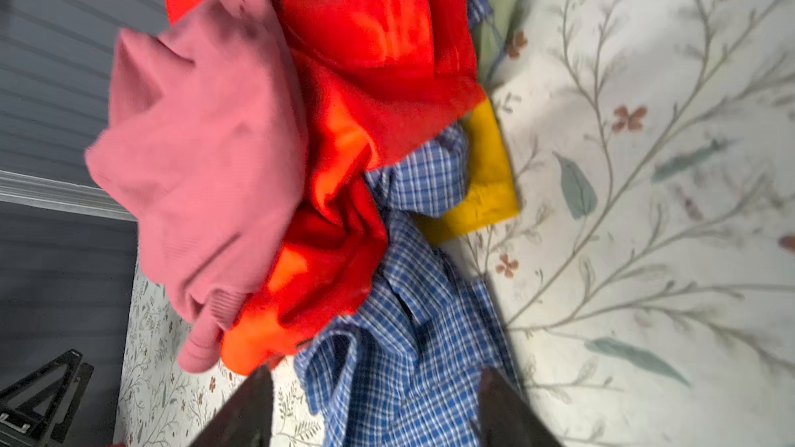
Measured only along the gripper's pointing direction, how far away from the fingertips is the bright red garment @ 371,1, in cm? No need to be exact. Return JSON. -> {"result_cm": 12}
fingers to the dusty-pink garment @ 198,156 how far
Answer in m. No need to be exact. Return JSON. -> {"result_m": 0.13}
